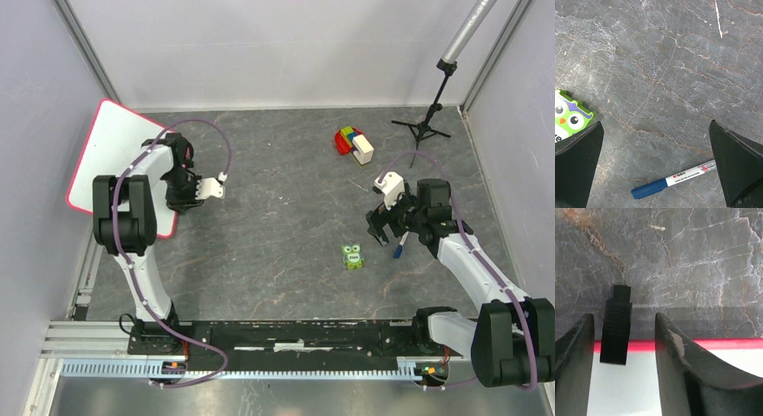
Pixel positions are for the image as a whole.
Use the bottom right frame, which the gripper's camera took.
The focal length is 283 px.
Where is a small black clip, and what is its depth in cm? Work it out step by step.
Position in the image: (617, 328)
Edge pixels: (613, 363), (620, 284)
Span in pixels = √((620 − 613)² + (363 − 284)²) = 79 px
True span ≈ 4.1 cm
Distance from the camera = focal length × true span / span in pixels = 283 × 4.1 / 79 = 14.7 cm
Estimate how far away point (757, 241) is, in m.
0.14
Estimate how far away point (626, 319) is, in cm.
13.7
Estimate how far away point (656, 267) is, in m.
0.14
